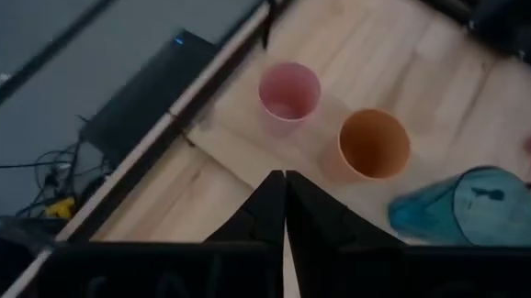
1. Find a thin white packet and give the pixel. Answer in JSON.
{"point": null}
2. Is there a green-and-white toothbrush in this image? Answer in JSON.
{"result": false}
